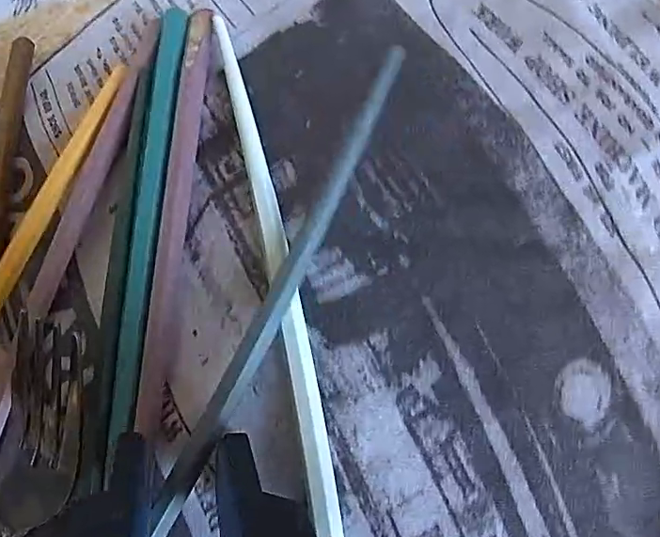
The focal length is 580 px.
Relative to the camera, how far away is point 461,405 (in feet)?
0.388

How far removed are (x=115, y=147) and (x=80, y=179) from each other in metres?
0.013

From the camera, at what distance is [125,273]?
13.5 centimetres

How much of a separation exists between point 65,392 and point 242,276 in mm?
55

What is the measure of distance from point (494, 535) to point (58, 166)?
144mm

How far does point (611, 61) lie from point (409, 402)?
10.1cm

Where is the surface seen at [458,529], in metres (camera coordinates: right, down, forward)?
(0.029, 0.052, 0.111)

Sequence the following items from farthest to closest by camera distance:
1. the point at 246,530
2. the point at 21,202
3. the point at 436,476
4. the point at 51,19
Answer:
1. the point at 51,19
2. the point at 21,202
3. the point at 436,476
4. the point at 246,530

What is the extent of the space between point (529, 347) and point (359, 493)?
47 millimetres

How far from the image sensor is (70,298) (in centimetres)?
14.1

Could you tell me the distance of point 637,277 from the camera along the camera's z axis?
11.9 cm

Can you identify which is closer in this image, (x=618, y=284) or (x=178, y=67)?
(x=618, y=284)

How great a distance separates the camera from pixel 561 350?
11.7 cm

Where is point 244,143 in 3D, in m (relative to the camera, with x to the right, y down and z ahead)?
(-0.020, -0.031, 0.138)

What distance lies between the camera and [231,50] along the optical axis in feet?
0.496

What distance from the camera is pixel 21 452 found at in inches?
5.16

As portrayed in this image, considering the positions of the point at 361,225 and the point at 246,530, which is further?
the point at 361,225

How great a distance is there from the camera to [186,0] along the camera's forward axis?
16.6 centimetres

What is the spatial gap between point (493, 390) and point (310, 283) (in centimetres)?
4.7

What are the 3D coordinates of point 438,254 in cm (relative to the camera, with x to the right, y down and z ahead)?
(2.4, -0.3, 12.7)

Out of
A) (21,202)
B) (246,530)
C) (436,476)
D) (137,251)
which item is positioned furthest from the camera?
(21,202)

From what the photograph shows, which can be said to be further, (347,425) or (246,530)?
(347,425)

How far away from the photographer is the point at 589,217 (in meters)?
0.124
